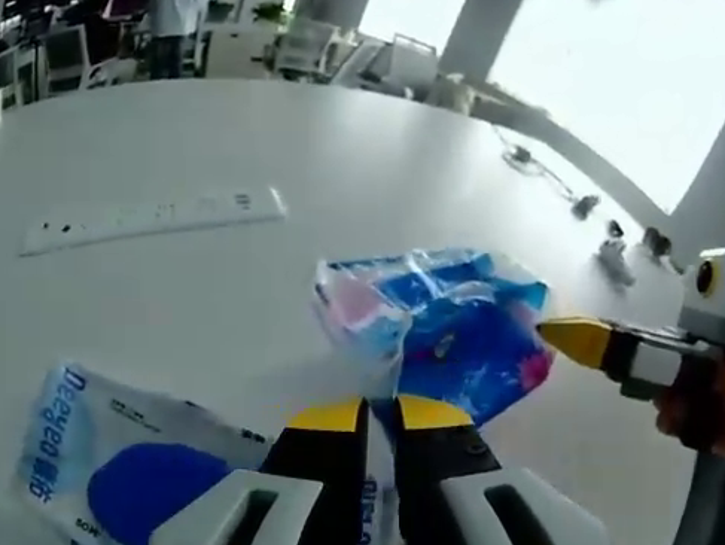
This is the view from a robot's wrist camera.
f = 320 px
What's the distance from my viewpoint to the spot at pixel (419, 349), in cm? 13.6 cm
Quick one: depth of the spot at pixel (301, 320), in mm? 232 mm
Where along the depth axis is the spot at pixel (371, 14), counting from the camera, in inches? 119.9 in
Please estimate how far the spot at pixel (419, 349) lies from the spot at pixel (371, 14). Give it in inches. 173.9 in
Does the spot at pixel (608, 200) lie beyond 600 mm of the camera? yes
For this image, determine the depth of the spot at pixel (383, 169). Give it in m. 0.465 m
